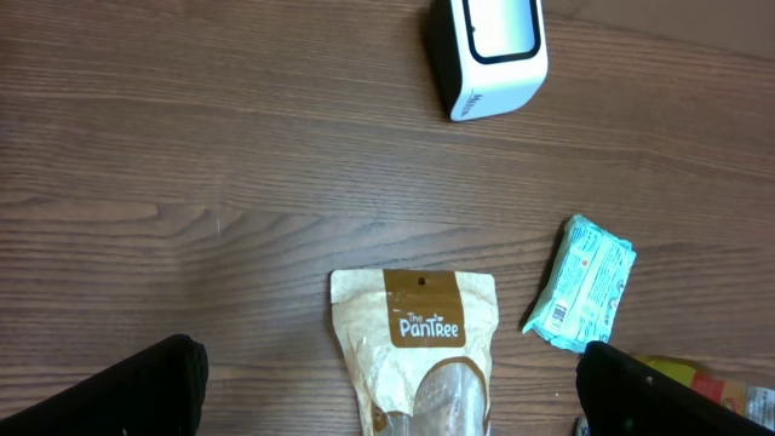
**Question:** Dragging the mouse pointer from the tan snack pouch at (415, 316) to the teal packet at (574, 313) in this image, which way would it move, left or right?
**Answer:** right

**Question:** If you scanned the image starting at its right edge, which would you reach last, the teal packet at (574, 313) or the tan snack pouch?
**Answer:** the tan snack pouch

